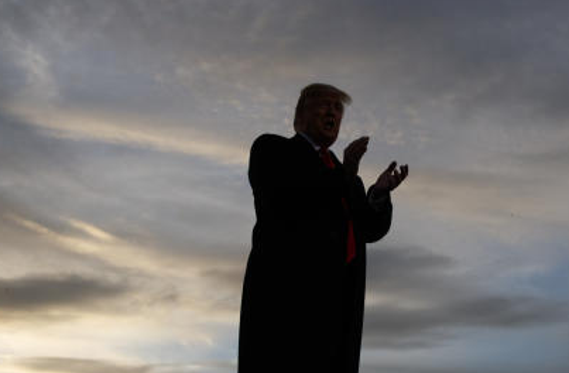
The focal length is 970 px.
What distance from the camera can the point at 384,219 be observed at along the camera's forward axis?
5013mm

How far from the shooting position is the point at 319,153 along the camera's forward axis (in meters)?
5.00

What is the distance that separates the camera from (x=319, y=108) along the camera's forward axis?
509 cm

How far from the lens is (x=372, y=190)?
4977 millimetres
